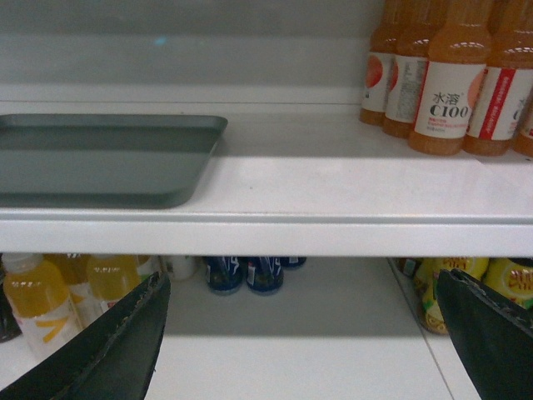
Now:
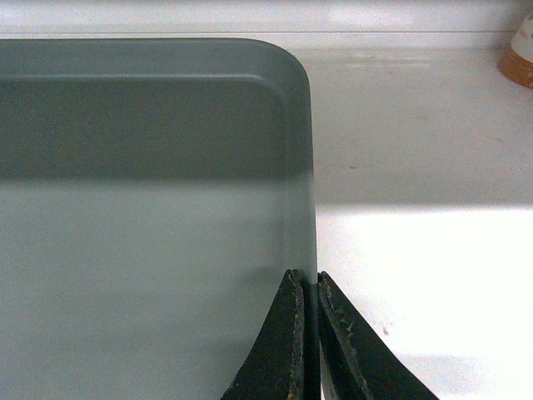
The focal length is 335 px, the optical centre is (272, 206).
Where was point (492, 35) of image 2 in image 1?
[357, 107]
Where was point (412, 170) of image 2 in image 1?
[290, 147]
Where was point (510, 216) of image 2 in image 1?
[341, 160]
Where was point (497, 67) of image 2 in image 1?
[358, 118]
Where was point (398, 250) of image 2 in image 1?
[269, 168]
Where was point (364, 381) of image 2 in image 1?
on the gripper
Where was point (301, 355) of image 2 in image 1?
on the gripper
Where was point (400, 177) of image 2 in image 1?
[281, 148]
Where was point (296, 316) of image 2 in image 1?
on the gripper
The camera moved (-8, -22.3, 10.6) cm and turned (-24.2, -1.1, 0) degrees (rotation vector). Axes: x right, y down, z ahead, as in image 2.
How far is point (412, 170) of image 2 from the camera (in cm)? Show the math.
Match in image 1: (290, 147)
Lens distortion: small
Without the rotation = (290, 147) rotated by (24.2, 1.1, 0) degrees = (301, -22)
Parallax in y = -22 - 170 = -192 px
Pixels from centre = -22 - 206 = -228 px
Depth = (focal length * move down - pixels from centre * move ahead) / parallax = (335 * (-22.3) - (-228) * 10.6) / (-192) = (-7470.5 - (-2416.8)) / (-192) = -5053.7 / (-192) = 26.3 cm
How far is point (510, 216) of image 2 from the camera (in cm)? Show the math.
Match in image 1: (341, 160)
Lens distortion: small
Without the rotation = (341, 160) rotated by (24.2, 1.1, 0) degrees = (360, -4)
Parallax in y = -4 - 216 = -220 px
Pixels from centre = -4 - 206 = -210 px
Depth = (focal length * move down - pixels from centre * move ahead) / parallax = (335 * (-22.3) - (-210) * 10.6) / (-220) = (-7470.5 - (-2226)) / (-220) = -5244.5 / (-220) = 23.8 cm
